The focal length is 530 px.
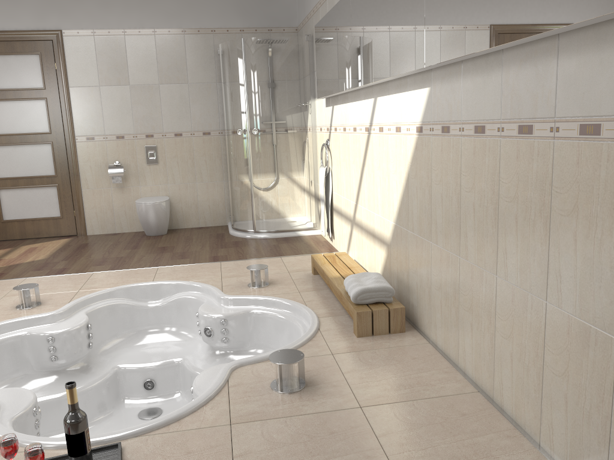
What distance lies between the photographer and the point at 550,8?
1420 millimetres

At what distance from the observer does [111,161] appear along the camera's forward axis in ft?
18.8

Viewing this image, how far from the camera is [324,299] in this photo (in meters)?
3.34

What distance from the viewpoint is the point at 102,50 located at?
18.0ft

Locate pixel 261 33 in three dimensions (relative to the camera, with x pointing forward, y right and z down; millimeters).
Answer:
(5738, -495, -2119)

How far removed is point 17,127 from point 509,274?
5352 mm

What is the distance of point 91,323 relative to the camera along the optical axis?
351 centimetres

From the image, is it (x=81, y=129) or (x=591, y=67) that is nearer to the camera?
(x=591, y=67)

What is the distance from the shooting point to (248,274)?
4.00 metres

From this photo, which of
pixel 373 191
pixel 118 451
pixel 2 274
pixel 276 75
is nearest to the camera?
pixel 118 451

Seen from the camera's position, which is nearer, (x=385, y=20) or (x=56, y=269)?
(x=385, y=20)

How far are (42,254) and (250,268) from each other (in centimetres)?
247

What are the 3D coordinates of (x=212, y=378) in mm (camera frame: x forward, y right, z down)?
(2455, -436, 685)

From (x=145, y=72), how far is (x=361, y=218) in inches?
126

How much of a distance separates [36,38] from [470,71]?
4905 millimetres

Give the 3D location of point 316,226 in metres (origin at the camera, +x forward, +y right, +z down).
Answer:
(5.33, 0.09, -0.03)

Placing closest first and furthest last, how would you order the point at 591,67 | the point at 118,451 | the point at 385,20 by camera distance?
the point at 591,67 < the point at 118,451 < the point at 385,20

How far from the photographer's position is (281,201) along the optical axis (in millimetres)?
5229

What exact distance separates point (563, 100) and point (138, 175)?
16.4 ft

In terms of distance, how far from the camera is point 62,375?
3.24m

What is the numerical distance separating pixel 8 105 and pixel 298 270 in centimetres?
369

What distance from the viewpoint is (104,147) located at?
567 cm
